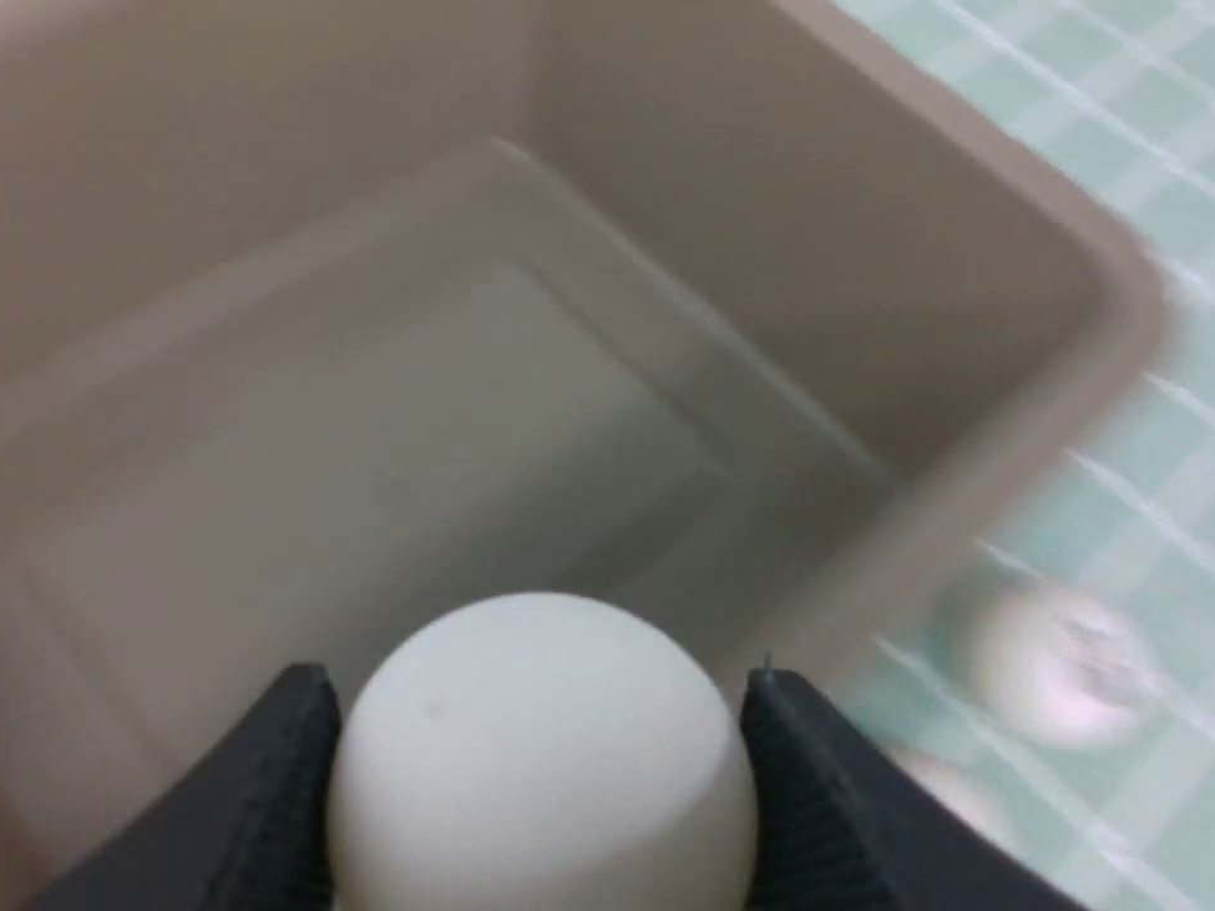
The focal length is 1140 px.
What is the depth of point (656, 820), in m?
0.096
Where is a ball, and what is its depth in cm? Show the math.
Pixel: (542, 773)
Edge pixels: (338, 752), (744, 752)
Size in pixels = 744 − 338 = 406 px
Actual size ≈ 3.7 cm
Distance = focal length × actual size ÷ size in pixels = 1140 × 3.7 ÷ 406 = 10.4 cm
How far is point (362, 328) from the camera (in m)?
0.340
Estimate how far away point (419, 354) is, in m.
0.338
